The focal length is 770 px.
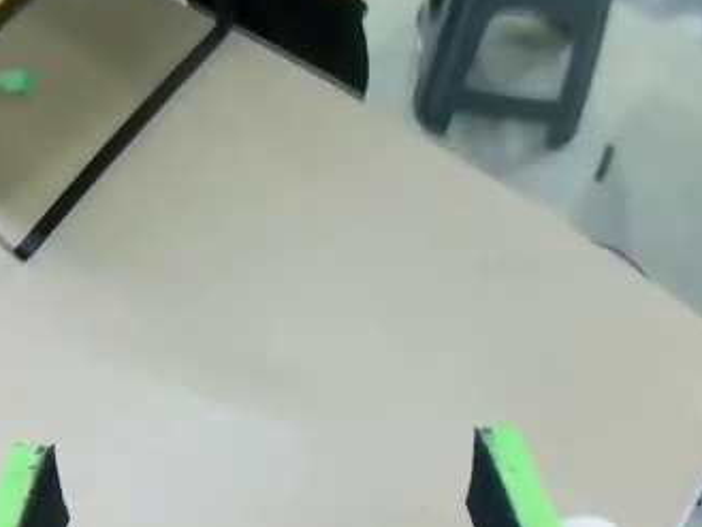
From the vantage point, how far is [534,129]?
54.94 inches

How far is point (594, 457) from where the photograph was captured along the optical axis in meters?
0.395

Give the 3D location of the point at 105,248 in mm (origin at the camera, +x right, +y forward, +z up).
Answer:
(-142, 429, 8)

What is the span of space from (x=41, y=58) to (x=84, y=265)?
0.530 ft

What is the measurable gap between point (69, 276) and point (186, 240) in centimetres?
7.2

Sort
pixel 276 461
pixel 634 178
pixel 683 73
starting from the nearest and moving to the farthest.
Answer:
1. pixel 276 461
2. pixel 634 178
3. pixel 683 73

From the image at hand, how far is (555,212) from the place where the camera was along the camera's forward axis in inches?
52.19

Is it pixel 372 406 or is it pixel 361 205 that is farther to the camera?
pixel 361 205

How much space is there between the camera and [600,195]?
52.44 inches

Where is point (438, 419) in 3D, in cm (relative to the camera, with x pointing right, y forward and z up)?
(4.7, 40.1, -8.2)

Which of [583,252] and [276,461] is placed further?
[583,252]

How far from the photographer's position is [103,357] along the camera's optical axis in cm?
40.5

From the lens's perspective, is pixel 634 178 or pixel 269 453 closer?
pixel 269 453

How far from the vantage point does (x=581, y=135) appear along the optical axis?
1.391 metres

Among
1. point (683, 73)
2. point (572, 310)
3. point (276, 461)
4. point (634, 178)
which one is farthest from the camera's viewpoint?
point (683, 73)

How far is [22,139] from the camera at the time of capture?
1.490 feet

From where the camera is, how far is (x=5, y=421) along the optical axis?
38.9 cm

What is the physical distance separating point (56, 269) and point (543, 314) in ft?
0.918

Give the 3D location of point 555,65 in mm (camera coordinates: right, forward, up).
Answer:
(412, 1449, 384)

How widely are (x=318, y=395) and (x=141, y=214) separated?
149 mm

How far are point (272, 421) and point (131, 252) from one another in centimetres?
12.8

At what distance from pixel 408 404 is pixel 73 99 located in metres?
0.284

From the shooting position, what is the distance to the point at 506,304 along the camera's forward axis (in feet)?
1.394
